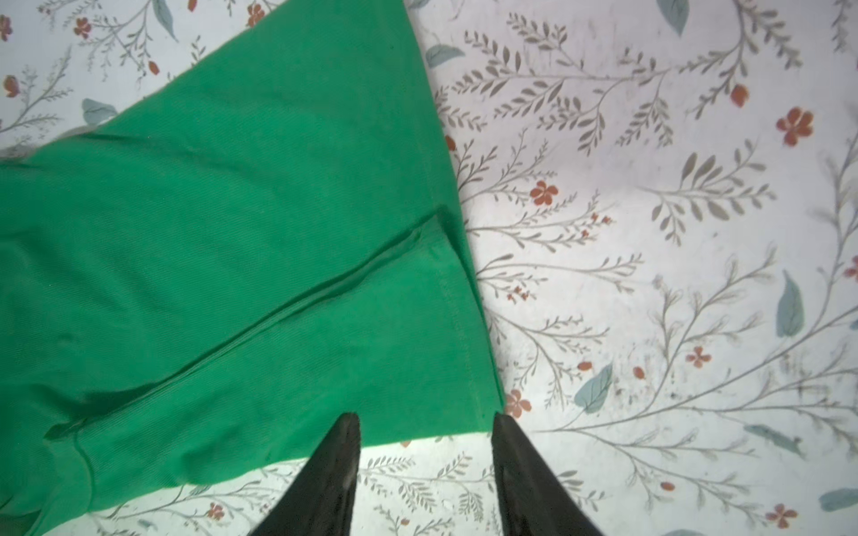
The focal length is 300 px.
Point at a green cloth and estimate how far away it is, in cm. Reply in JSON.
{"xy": [239, 283], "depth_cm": 21.4}
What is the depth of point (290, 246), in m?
0.20
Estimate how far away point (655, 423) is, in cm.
18.5
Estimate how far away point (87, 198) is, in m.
0.22
